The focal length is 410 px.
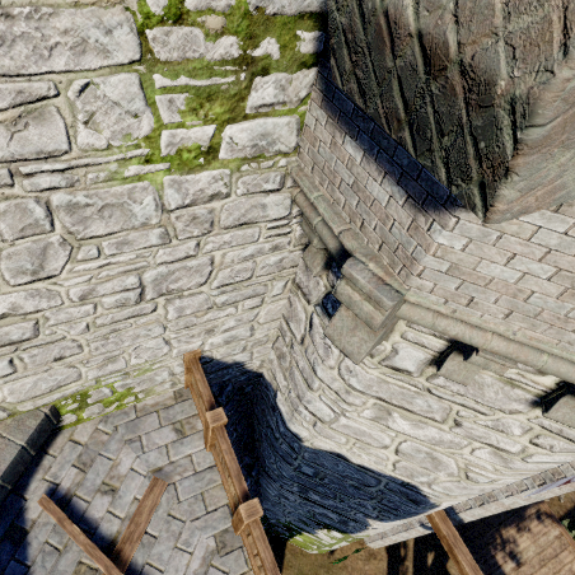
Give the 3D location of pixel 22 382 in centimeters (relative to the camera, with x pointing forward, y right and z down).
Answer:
(477, -322, 113)

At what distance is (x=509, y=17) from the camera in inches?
50.5

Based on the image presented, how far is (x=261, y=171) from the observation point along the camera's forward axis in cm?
385

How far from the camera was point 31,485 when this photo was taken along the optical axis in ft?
19.0

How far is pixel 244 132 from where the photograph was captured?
3.40 m

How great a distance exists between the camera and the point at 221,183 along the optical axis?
12.3 feet

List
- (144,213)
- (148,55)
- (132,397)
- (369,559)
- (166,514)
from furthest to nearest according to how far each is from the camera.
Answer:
(369,559)
(132,397)
(166,514)
(144,213)
(148,55)

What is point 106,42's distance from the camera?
233cm

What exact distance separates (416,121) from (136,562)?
6.31 m

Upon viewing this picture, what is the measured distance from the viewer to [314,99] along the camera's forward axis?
3.39 m

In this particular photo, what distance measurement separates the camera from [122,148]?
116 inches

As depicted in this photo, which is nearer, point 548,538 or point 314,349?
point 314,349

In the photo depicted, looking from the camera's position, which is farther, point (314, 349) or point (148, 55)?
point (314, 349)

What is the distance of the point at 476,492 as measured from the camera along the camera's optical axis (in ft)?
23.4

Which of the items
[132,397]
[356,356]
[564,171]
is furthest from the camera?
[132,397]

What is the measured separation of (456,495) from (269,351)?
12.4ft

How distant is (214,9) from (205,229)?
2084 mm

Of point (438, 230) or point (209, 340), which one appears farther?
point (209, 340)

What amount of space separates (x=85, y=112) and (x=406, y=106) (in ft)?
6.89

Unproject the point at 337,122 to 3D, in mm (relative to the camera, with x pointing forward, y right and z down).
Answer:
(3236, 396, -1341)

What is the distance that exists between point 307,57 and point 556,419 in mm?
4125

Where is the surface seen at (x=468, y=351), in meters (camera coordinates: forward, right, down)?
(3.86, 1.60, 0.55)

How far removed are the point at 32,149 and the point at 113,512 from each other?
17.3ft
